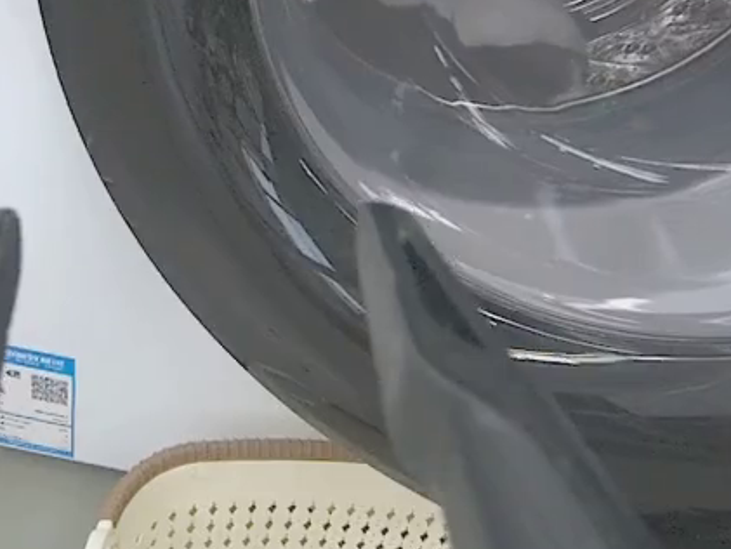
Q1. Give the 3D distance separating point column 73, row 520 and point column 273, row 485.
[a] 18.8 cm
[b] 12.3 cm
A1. a

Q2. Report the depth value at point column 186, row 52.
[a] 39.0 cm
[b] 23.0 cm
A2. a

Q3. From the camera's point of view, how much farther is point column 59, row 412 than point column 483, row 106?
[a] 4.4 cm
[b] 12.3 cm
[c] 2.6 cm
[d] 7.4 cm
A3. b

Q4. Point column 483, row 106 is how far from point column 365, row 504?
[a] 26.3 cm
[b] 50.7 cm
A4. a

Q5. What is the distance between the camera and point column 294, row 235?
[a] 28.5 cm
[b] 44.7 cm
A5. b

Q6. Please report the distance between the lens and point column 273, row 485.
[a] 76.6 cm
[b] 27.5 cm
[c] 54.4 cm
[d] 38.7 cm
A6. c

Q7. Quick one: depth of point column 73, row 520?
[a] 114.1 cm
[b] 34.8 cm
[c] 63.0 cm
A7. c

